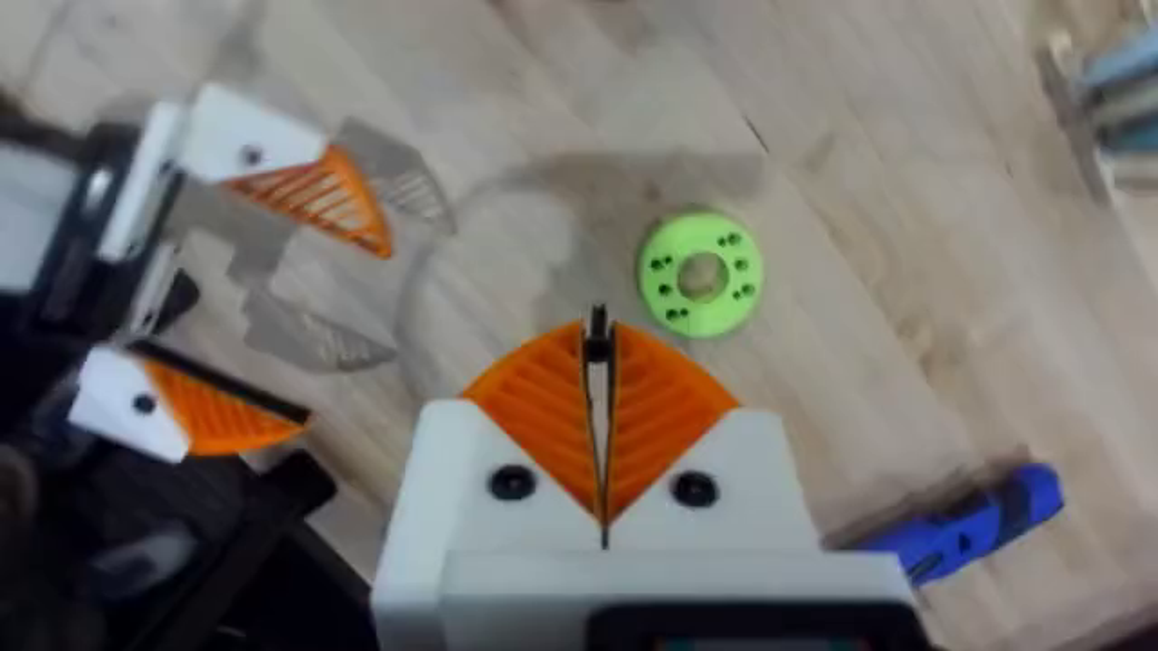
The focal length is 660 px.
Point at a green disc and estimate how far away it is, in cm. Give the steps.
Position in the image: (701, 263)
Edge pixels: (700, 212), (700, 337)
Size in pixels = 337 − 212 = 125 px
Actual size ≈ 8.9 cm
Distance = focal length × actual size ÷ size in pixels = 660 × 8.9 ÷ 125 = 47.0 cm
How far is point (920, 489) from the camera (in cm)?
54.1
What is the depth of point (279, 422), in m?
0.32
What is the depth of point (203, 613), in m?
0.36
